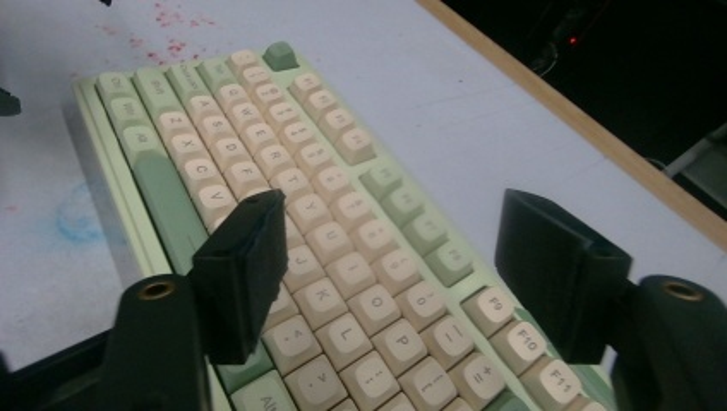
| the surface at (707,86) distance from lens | 48.6 inches |
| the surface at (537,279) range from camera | 3.3 inches |
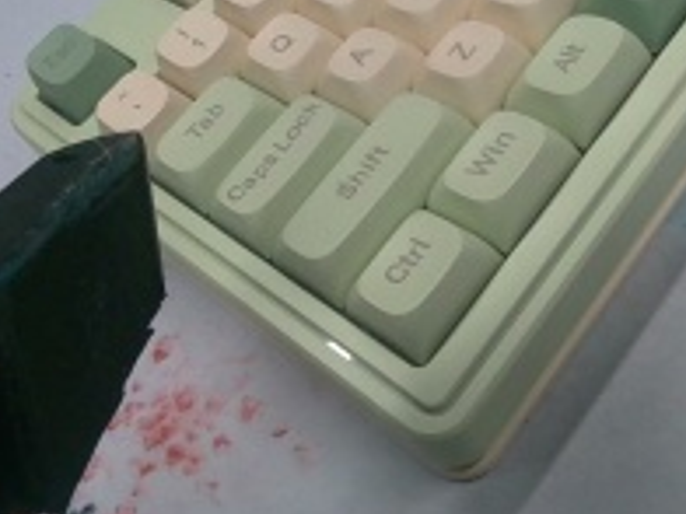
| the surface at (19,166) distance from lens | 8.9 inches |
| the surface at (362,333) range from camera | 5.0 inches |
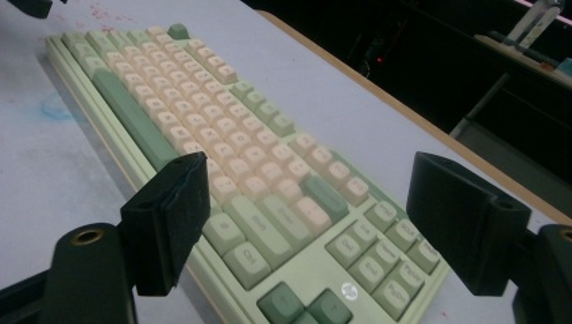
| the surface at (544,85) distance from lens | 36.6 inches |
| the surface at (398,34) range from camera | 70.8 inches |
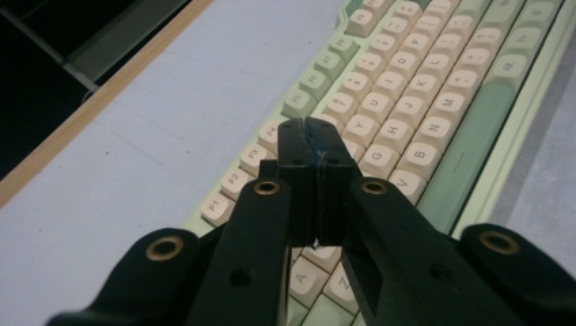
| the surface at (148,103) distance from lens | 12.7 inches |
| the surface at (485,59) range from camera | 6.7 inches |
